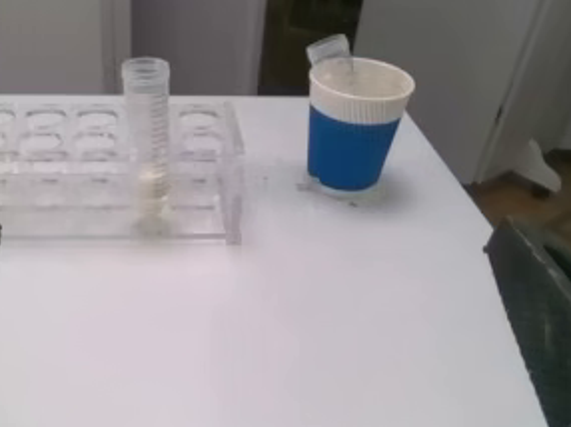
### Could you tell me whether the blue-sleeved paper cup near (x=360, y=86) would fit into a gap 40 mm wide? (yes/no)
No.

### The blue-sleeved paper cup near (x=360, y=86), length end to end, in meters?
Around 0.103 m, longest side.

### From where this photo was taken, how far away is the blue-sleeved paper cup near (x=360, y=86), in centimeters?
It's roughly 50.6 cm from the lens.

